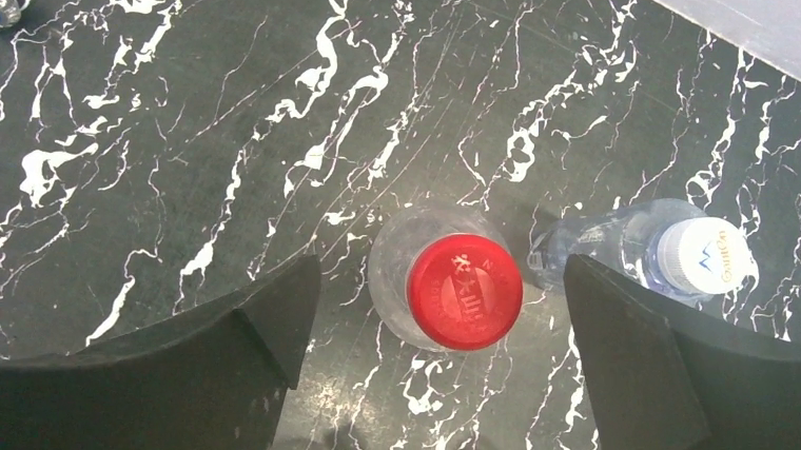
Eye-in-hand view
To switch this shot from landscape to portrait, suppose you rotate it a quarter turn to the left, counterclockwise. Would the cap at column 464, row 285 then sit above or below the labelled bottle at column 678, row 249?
Below.
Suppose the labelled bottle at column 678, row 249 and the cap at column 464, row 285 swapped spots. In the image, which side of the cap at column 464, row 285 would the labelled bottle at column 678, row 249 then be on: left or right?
Left.
